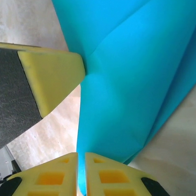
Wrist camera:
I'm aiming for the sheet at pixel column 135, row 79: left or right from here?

right

